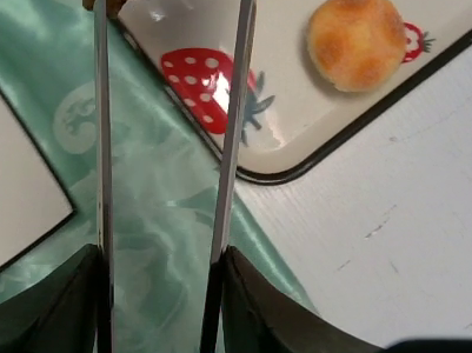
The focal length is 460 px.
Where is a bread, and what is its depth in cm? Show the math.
Position in the image: (354, 31)
Edge pixels: (322, 75), (392, 4)
Apparent size = √((392 − 322)² + (75 − 4)²) = 100 px
True size ≈ 6.3 cm
Depth = focal length × true size / apparent size = 460 × 6.3 / 100 = 29.0 cm
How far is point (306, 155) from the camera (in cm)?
33.3
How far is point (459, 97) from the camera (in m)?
0.340
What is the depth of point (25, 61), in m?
0.328
